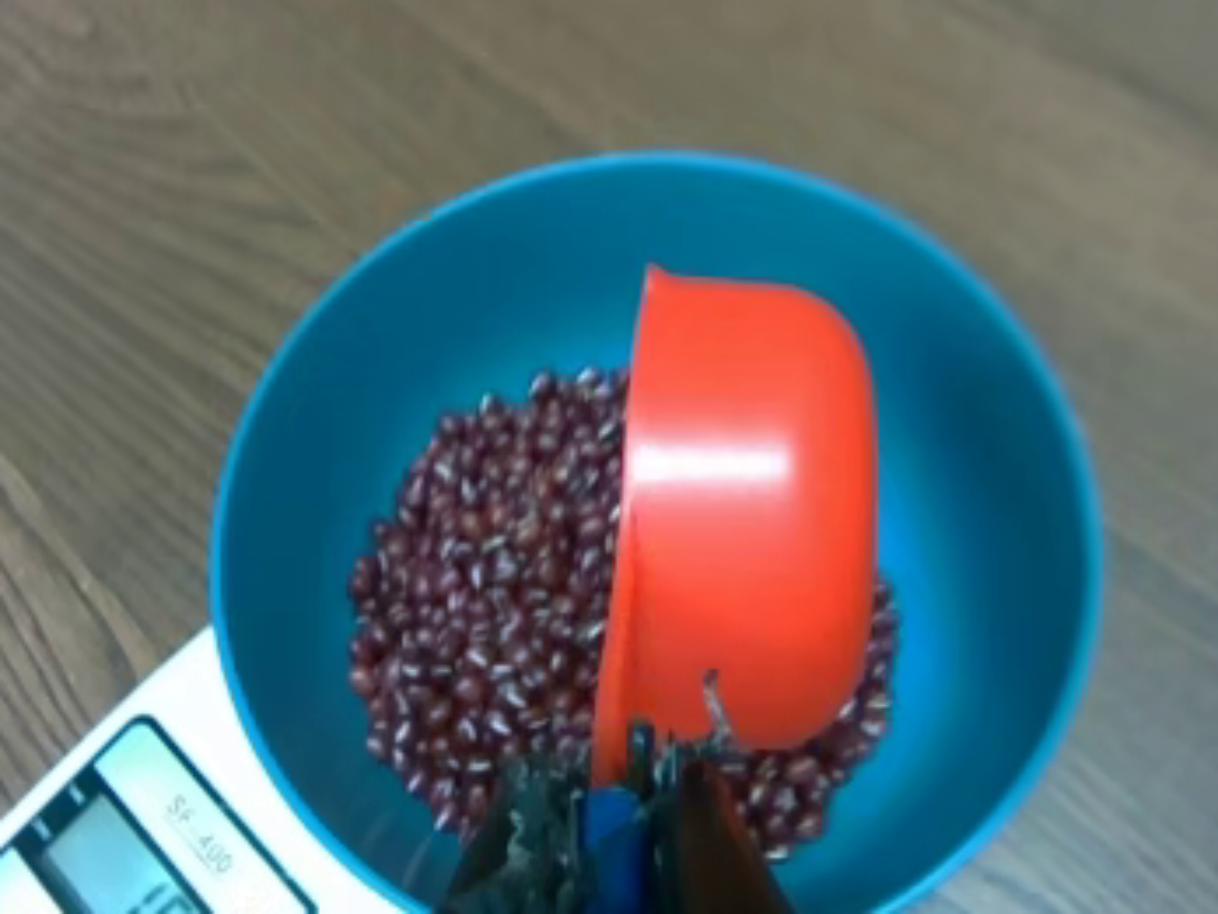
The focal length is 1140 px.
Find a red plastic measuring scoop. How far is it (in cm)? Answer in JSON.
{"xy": [750, 449], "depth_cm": 12.7}
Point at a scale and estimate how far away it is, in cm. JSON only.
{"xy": [152, 898], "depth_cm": 25.9}
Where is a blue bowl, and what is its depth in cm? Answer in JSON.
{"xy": [488, 299], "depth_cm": 27.2}
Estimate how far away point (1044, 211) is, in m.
0.38
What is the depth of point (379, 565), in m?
0.26
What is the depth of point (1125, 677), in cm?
30.2
